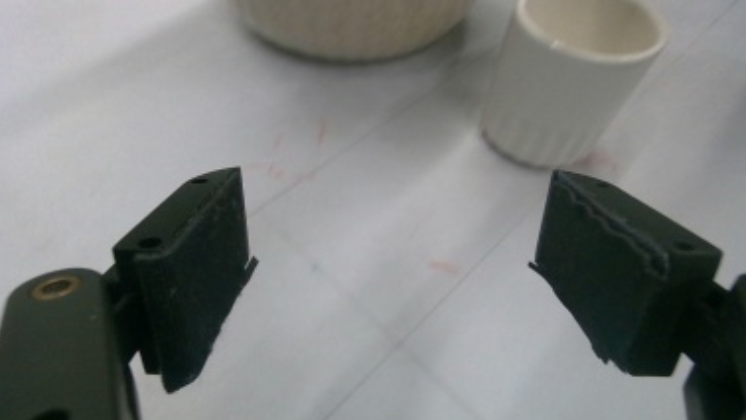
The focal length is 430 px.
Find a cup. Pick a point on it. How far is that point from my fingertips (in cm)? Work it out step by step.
Where the fingertips would meet: pixel (384, 218), depth ≈ 10.8 cm
Cup: pixel (571, 83), depth ≈ 18.0 cm
Forward = object depth − fingertip depth = 18.0 − 10.8 = 7.2 cm
Right of the fingertips ≈ 8.3 cm
Down from the fingertips ≈ -6.0 cm
Total distance = √(forward² + right² + down²) = √(7.2² + 8.3² + (-6.0)²) = 12.5 cm
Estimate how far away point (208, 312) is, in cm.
8.4
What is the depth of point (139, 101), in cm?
24.6
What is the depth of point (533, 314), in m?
0.183
